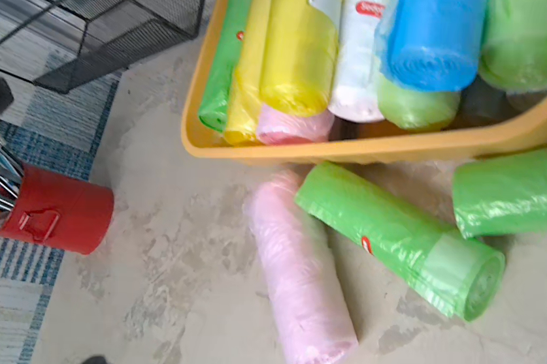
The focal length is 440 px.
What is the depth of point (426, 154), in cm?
27.9
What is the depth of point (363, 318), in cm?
32.3
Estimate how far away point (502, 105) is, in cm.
27.3
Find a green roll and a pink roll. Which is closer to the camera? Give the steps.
Green roll: pixel (451, 269), depth ≈ 25.2 cm
Pink roll: pixel (294, 252), depth ≈ 32.7 cm
Comparison: 25.2 < 32.7
Closer to the camera: green roll
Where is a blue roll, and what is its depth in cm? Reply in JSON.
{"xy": [438, 27], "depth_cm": 21.3}
